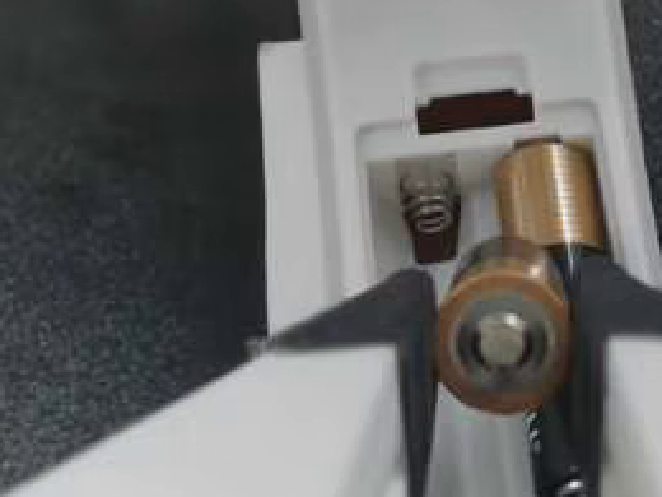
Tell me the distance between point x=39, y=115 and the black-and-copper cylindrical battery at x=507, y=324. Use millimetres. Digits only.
146
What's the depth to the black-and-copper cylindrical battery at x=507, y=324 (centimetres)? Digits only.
12.6
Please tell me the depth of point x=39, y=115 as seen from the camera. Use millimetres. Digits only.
257
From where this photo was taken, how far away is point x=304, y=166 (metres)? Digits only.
0.242
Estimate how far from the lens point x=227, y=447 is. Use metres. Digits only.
0.084
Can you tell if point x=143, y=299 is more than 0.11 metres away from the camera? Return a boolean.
true
